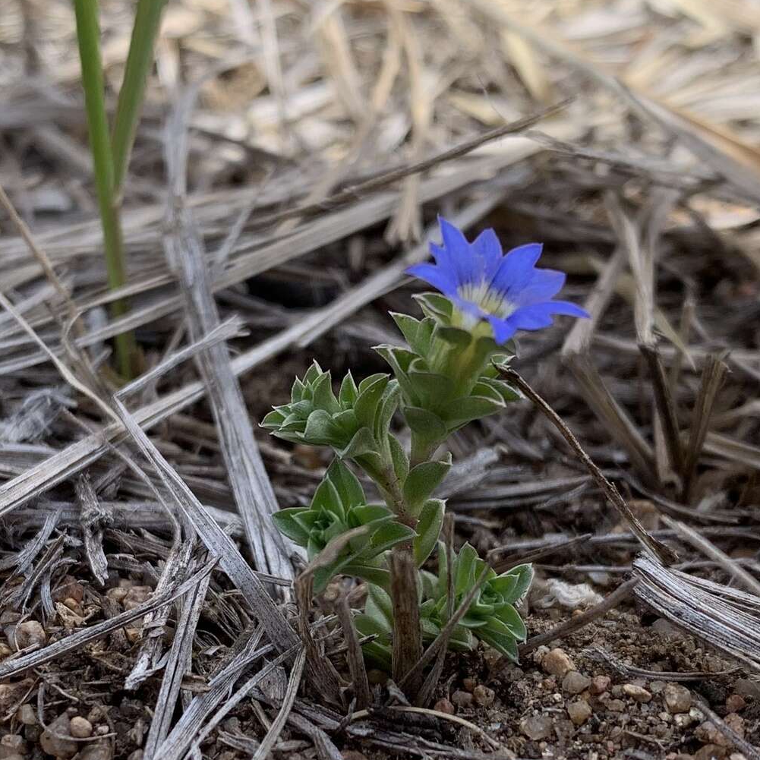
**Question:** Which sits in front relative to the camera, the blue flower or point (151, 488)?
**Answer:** The blue flower.

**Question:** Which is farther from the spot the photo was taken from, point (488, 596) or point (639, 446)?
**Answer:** Point (639, 446).

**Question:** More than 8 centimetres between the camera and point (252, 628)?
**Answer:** Yep.

